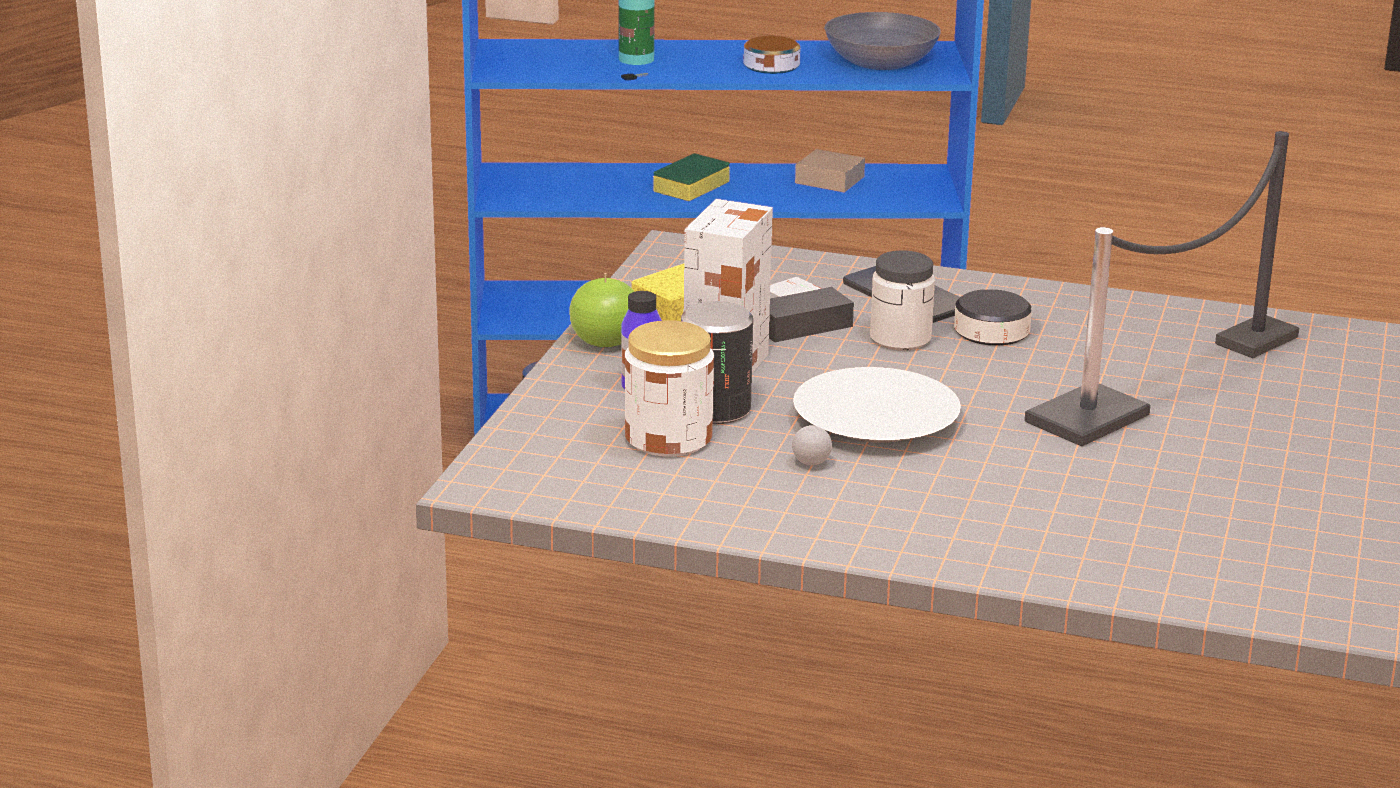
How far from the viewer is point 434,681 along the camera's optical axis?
3.31 meters

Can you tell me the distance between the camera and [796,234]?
4.78 m

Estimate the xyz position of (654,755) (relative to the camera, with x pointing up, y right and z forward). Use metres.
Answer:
(-0.463, -0.058, 3.165)

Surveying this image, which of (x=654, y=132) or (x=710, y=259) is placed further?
(x=654, y=132)

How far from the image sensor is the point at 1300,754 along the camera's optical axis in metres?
3.19

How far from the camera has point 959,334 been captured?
2763 mm

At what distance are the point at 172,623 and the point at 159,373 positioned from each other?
11.04 inches

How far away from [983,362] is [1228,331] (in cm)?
28.4

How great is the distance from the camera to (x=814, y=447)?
2452 mm

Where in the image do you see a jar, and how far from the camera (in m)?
[902,300], 2.696 m

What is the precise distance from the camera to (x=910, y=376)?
2624mm

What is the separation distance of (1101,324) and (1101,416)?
98mm

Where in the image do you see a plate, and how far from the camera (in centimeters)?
(876,404), 259.5 centimeters

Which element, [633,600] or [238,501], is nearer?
[238,501]

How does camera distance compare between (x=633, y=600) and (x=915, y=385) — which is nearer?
(x=915, y=385)

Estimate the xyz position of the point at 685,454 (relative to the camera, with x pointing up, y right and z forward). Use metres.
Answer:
(-0.061, -0.015, 2.492)

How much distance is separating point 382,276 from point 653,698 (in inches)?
27.45

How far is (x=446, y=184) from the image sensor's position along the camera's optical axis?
16.375 ft

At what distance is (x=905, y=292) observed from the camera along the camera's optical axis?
8.831 ft
